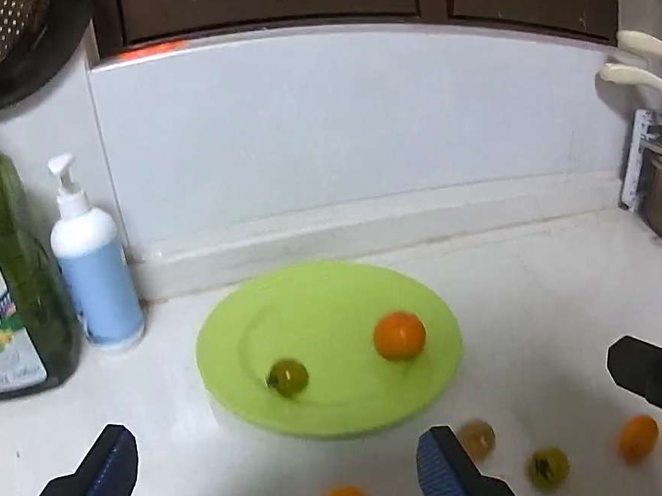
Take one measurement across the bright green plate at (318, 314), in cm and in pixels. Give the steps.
Real size ≈ 21.8 cm
Edges: (197, 349), (461, 349)
Size in pixels = 461 - 197 = 264 px
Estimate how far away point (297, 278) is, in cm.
46.5
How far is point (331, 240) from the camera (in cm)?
50.4
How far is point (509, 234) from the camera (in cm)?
54.1
